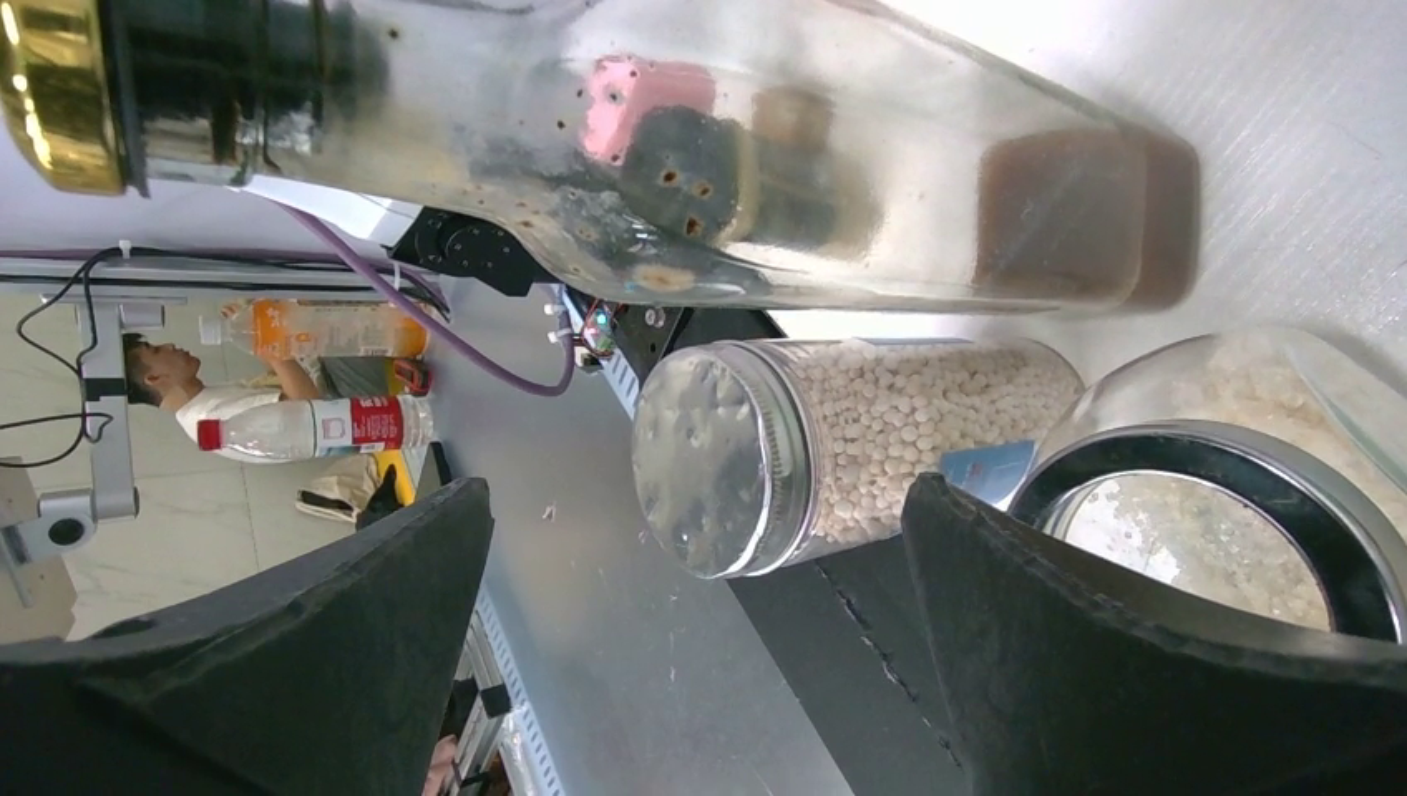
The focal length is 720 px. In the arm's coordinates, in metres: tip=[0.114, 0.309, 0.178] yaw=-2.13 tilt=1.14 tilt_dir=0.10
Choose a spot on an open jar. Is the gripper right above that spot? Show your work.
Open jar: pixel (1203, 513)
Going straight down, the gripper lands at: (757, 481)
Error right in the picture ≈ 0.042 m
Error up in the picture ≈ -0.018 m
Picture right, in the arm's axes = (cos(yaw), sin(yaw)) = (cos(-2.13), sin(-2.13)) = (-0.531, -0.848)
Picture up, in the arm's axes = (-sin(yaw), cos(yaw)) = (0.848, -0.531)
Move = error right × picture right + error up × picture up = 0.042 × (-0.531, -0.848) + (-0.018) × (0.848, -0.531) = (-0.038, -0.026) m
New position = tip + move = (0.114, 0.309) + (-0.038, -0.026) = (0.076, 0.283) m
Distance to move = √((-0.038)² + (-0.026)²) = 0.046 m
Lined up (within 0.02 m)? 0.046 ≥ 0.02, so no
